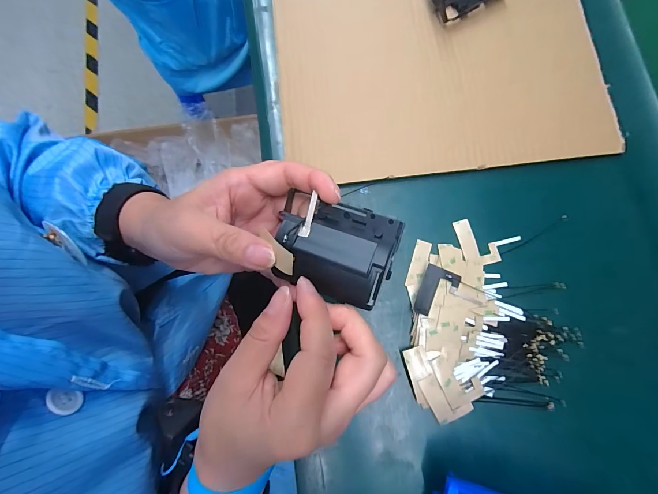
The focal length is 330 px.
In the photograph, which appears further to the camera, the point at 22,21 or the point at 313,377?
the point at 22,21

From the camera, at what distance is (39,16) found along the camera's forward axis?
55.58 inches

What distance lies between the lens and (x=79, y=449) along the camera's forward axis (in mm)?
186

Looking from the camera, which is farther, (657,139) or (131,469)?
(657,139)

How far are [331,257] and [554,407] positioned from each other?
22.5 centimetres

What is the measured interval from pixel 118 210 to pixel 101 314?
7.1cm

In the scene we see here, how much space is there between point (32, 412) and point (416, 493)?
0.26 meters

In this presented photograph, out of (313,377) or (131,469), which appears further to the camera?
(131,469)

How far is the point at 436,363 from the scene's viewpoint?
0.25 metres

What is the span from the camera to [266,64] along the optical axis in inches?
12.67

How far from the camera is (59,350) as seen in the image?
18.8 cm

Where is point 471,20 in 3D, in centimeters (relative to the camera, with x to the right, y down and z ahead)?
(13.8, -22.0, 31.7)

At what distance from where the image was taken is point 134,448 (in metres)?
0.22

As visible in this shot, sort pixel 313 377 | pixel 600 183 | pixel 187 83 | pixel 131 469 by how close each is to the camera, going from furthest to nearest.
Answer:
pixel 187 83, pixel 600 183, pixel 131 469, pixel 313 377

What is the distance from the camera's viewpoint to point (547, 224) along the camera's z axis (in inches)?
11.15

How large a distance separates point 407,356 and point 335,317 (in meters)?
0.12

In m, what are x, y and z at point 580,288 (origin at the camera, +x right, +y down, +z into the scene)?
(0.209, 0.034, 0.270)

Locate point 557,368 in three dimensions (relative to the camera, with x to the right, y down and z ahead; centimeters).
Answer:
(18.0, 9.6, 25.7)

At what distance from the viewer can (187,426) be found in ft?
0.76

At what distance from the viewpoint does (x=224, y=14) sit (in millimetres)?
650

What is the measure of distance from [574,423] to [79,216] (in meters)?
0.40

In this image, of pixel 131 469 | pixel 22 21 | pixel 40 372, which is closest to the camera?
pixel 40 372

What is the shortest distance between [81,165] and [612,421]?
44.6 centimetres
